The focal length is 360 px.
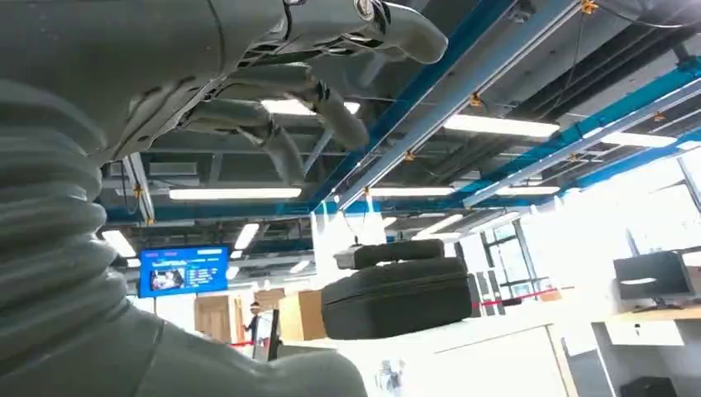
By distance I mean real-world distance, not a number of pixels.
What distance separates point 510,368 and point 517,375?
0.042 feet

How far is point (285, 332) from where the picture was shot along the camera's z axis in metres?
0.995

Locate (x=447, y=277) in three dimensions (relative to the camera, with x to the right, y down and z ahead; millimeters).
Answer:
(149, 122, 600)

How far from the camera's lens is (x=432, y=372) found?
411 mm

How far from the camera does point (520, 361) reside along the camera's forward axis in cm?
44.6

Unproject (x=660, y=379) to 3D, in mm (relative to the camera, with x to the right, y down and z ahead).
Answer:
(1562, 905, 1833)

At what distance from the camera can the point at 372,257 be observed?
619 mm

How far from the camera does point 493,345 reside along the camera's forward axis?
1.448 feet

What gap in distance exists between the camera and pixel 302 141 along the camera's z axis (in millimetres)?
3537

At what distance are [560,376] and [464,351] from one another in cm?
14.2

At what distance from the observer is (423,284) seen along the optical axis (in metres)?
0.580

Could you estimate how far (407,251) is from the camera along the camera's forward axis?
632 mm

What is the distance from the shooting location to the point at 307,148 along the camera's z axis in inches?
143.12

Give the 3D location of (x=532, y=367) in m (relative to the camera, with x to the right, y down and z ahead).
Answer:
(0.220, 0.207, 0.448)
